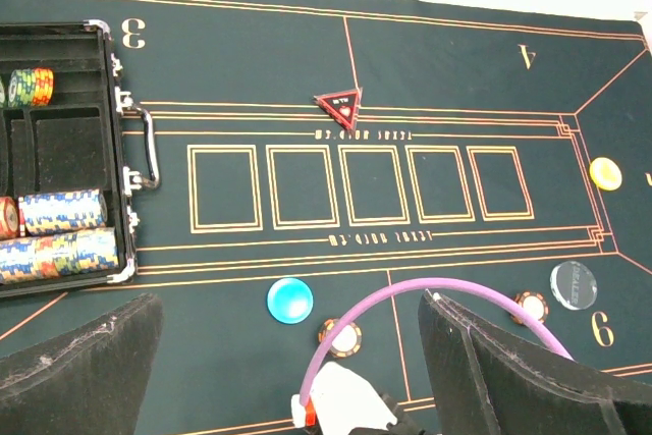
Horizontally, the blue disc at column 289, row 295 is offset from the gripper to the left.
The remaining forward travel before the fingers are even with the blue disc at column 289, row 295 is 19.0 cm.
